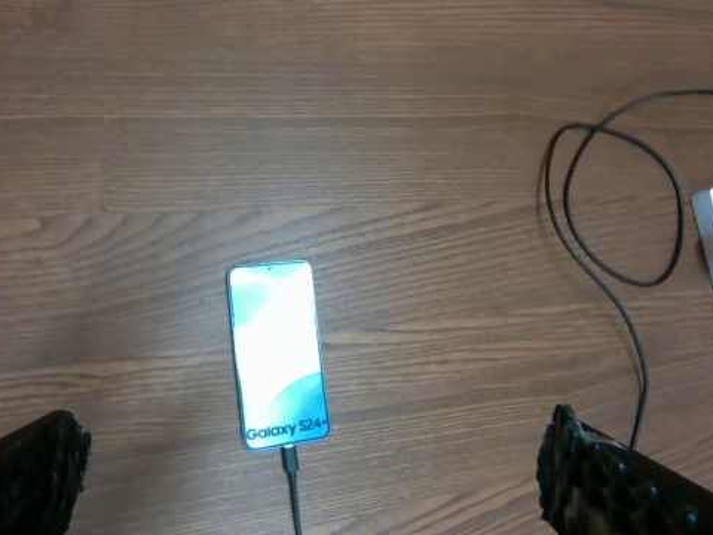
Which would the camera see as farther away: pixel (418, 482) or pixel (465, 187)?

Probably pixel (465, 187).

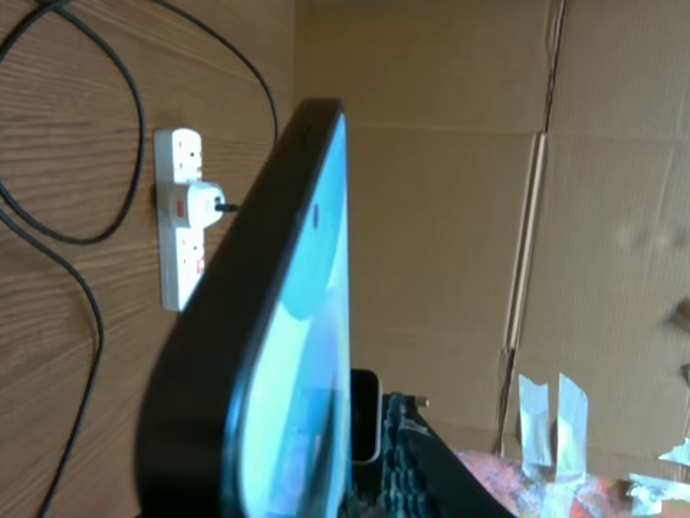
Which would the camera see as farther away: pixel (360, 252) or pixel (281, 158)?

Probably pixel (360, 252).

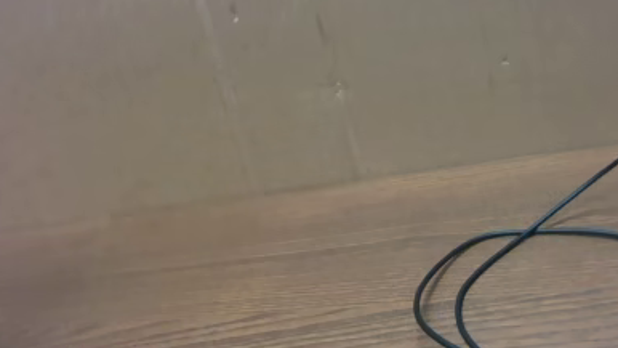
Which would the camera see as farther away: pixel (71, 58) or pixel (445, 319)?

Probably pixel (71, 58).

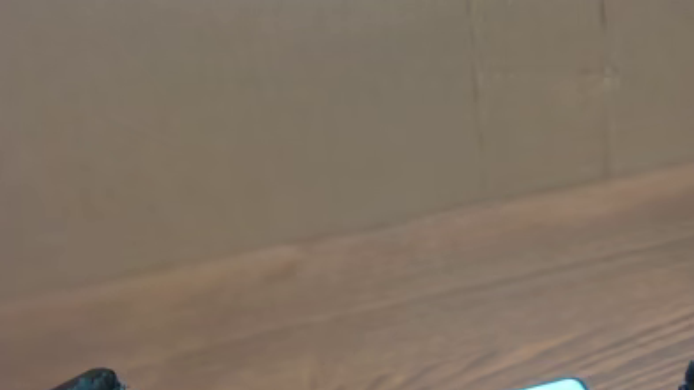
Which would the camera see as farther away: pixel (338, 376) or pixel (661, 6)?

Probably pixel (661, 6).

